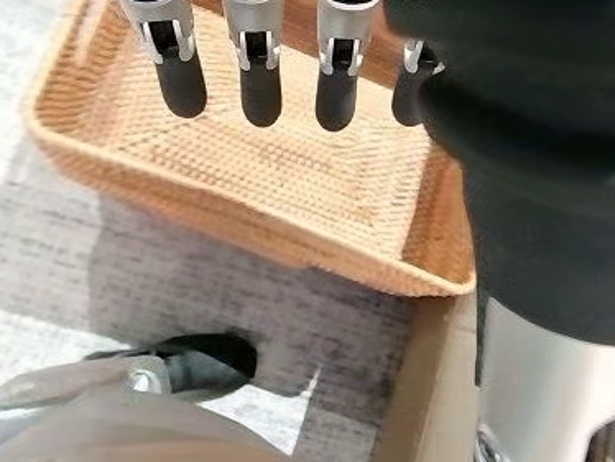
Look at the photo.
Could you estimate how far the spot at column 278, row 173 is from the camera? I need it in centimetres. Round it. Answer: 52 cm.
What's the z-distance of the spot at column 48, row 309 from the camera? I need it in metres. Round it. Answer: 0.53 m.
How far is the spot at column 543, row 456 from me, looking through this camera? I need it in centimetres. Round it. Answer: 9 cm.
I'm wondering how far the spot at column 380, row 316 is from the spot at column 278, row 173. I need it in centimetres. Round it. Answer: 23 cm.
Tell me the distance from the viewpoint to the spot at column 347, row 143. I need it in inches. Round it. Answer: 21 in.
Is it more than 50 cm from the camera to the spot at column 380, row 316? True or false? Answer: True.
